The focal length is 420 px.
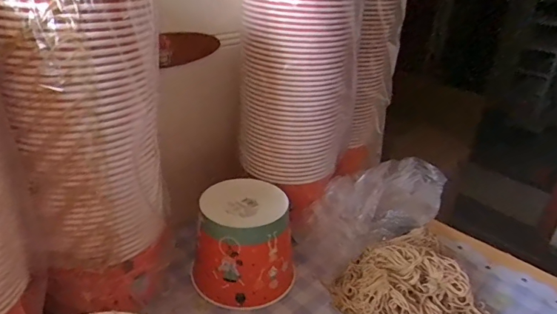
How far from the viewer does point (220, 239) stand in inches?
22.77

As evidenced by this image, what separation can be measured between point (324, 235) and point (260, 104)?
234mm

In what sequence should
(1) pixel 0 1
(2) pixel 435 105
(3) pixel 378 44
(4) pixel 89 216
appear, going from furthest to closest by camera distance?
(2) pixel 435 105, (3) pixel 378 44, (4) pixel 89 216, (1) pixel 0 1

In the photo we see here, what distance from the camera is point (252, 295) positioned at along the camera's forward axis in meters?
0.61

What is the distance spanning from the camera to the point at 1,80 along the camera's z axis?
0.38m

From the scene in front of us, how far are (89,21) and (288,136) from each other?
0.35 m

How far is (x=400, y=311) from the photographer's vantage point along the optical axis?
0.57 m

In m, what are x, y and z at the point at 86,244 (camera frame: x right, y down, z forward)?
(-0.213, 0.097, 0.467)

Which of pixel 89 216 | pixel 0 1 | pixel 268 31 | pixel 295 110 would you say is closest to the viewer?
pixel 0 1

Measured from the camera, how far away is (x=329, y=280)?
0.68 m

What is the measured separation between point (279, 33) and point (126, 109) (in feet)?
0.85

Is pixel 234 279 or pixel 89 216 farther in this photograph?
pixel 234 279

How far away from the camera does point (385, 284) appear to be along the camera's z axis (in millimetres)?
588

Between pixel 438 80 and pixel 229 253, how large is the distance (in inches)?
21.71

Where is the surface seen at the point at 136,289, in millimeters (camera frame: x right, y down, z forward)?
(-182, 169, 538)

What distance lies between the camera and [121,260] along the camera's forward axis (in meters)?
0.49

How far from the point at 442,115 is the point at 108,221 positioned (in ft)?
2.77

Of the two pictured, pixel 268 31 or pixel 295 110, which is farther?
pixel 295 110

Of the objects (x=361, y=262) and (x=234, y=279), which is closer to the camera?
(x=234, y=279)

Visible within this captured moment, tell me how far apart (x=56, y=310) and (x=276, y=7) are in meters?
0.46

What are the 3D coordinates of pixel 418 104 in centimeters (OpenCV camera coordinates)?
(35.8, -13.6, 107.8)

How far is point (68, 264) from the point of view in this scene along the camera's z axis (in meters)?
0.47

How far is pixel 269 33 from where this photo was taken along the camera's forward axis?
0.59 metres
